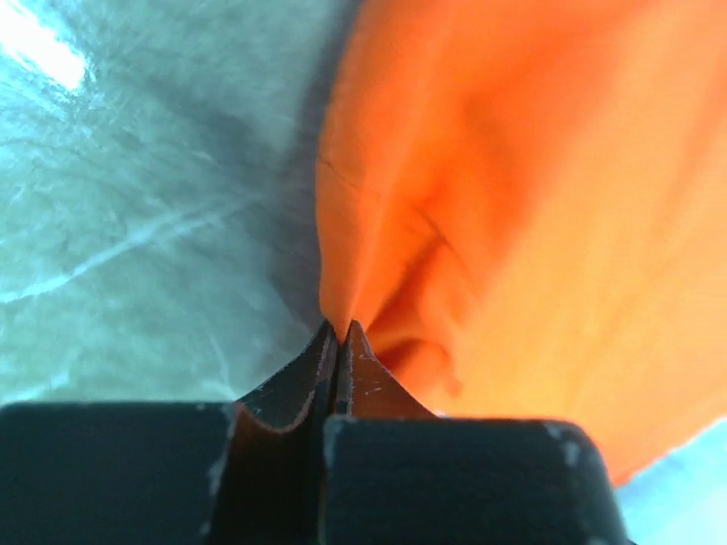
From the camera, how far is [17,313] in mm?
139

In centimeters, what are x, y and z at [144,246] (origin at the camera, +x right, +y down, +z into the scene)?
(-6.9, -0.9, 14.1)

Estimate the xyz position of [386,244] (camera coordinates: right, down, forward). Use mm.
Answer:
(10, -12, 174)

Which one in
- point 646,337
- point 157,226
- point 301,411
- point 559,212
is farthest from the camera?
point 646,337

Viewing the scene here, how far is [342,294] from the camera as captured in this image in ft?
0.533

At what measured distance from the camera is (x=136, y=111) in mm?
118

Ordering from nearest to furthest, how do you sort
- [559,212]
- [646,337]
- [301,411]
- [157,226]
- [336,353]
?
1. [301,411]
2. [336,353]
3. [157,226]
4. [559,212]
5. [646,337]

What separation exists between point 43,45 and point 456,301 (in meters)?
0.164

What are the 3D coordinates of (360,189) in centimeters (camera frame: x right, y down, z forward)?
(0.0, -3.0, 15.3)

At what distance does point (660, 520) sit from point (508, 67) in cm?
82.8

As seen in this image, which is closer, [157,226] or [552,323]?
[157,226]

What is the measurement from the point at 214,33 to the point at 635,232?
0.211 metres

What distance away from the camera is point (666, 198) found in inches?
8.42

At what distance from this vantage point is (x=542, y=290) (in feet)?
0.732

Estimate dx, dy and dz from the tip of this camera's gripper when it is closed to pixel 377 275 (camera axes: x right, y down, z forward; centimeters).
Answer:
(1.2, -1.8, 2.9)

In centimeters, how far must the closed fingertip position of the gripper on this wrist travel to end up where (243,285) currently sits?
4.2

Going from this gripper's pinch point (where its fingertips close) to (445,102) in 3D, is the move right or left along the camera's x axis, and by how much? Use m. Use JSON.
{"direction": "right", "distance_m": 0.035}

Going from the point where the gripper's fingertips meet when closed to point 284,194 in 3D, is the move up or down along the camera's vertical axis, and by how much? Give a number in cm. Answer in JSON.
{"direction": "up", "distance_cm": 4.4}

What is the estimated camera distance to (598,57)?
158 mm

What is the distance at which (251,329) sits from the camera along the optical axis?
6.95 inches

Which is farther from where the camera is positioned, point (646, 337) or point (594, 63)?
point (646, 337)

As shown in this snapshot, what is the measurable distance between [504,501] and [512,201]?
0.549 feet

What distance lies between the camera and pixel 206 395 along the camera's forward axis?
18.9 cm

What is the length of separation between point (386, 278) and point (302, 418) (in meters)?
0.115

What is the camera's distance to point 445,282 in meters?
0.191

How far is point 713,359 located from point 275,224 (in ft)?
1.283

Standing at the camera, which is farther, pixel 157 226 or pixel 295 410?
pixel 157 226
